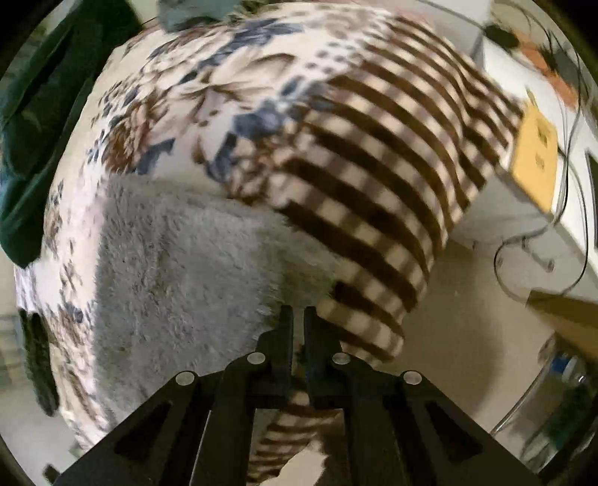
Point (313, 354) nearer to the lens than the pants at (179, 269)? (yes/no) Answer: Yes.
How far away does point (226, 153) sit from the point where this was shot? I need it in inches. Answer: It's roughly 7.7 in from the lens.
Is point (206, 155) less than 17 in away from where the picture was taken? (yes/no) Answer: Yes.
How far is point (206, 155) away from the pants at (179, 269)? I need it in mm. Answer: Close to 117 mm.
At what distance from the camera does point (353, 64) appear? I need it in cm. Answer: Roughly 16.2 cm from the viewpoint.
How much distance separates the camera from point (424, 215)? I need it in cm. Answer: 17.8 cm.
